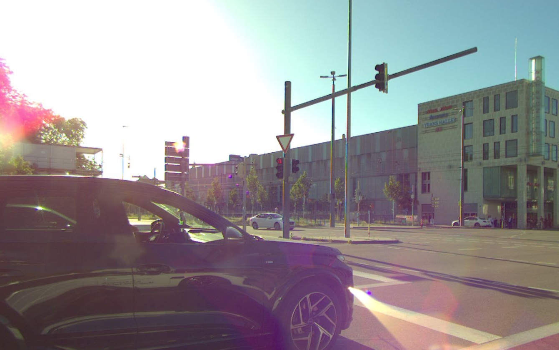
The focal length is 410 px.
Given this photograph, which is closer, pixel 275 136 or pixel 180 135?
pixel 275 136

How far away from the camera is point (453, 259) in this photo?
11594 millimetres

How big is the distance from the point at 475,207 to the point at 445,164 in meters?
8.60

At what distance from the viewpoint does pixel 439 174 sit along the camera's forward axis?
234ft

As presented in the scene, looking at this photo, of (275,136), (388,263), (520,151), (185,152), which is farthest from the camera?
(520,151)

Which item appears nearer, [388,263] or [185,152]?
[388,263]

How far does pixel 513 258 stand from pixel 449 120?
63402 millimetres

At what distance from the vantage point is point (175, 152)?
108ft

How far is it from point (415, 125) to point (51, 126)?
61.5m

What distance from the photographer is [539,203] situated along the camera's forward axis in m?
64.1

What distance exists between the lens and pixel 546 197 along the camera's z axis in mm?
73243

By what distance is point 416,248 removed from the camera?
14.5 m

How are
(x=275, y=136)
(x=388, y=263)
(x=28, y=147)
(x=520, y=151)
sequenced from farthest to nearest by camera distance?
1. (x=520, y=151)
2. (x=28, y=147)
3. (x=275, y=136)
4. (x=388, y=263)

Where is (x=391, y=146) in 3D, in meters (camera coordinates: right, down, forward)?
(21.48, -5.08, 80.02)

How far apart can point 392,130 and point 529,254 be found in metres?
69.0

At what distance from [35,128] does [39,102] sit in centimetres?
420

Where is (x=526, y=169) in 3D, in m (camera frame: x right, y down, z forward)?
(40.43, -0.75, 68.89)

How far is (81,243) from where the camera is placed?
114 inches

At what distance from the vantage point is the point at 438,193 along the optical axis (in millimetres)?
71184

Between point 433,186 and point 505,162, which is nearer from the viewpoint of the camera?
point 505,162

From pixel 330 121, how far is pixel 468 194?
122ft

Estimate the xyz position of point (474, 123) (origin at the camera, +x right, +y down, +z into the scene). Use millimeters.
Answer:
(31093, -7767, 67297)

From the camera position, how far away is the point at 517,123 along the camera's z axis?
62307 millimetres
